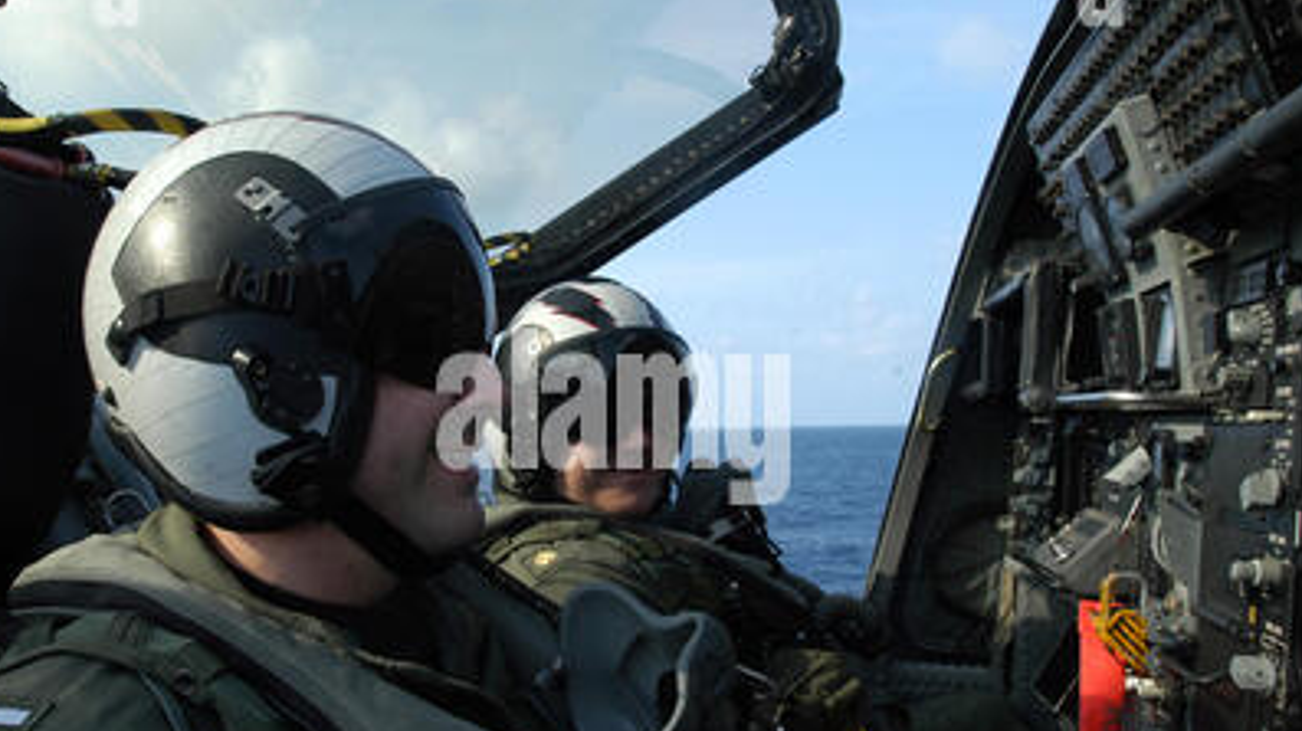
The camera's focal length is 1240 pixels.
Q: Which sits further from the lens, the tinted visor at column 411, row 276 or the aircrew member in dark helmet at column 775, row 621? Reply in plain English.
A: Between the aircrew member in dark helmet at column 775, row 621 and the tinted visor at column 411, row 276, the more distant from the lens is the aircrew member in dark helmet.
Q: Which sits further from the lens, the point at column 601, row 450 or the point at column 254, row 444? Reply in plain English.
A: Between the point at column 254, row 444 and the point at column 601, row 450, the more distant from the lens is the point at column 601, row 450.
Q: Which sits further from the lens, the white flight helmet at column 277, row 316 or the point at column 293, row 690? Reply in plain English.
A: Between the point at column 293, row 690 and the white flight helmet at column 277, row 316, the more distant from the lens is the white flight helmet at column 277, row 316.
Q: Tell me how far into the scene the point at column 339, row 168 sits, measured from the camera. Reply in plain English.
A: Seen from the camera, the point at column 339, row 168 lies at a depth of 33.6 inches.
